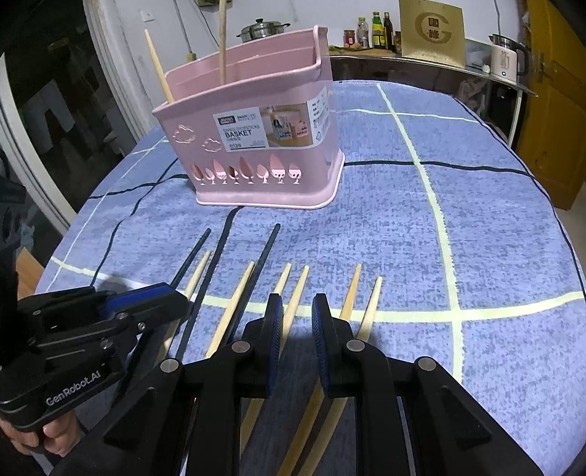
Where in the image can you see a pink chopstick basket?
(255, 147)

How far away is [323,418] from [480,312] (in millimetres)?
111

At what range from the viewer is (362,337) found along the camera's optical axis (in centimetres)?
11.5

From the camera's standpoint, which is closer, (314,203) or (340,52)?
(314,203)

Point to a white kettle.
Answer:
(505, 60)

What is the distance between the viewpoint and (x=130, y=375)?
0.119 m

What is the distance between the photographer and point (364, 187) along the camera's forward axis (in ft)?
0.632

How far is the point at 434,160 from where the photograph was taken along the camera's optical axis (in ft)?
0.665

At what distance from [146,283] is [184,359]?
0.084 m

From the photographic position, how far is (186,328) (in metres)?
0.140

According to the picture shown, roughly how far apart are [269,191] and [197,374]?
158 mm

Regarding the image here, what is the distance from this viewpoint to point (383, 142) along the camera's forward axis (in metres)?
0.239

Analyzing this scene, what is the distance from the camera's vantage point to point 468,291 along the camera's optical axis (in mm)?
114

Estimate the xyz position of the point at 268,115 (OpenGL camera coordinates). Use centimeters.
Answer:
(-1.6, 8.1, -13.9)

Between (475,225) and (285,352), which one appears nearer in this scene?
(285,352)

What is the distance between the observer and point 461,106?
11.90 inches

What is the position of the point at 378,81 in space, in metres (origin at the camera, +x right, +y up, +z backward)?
(0.180, 0.335, -0.394)

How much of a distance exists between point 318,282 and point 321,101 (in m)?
0.122

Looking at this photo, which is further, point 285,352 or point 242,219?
point 242,219
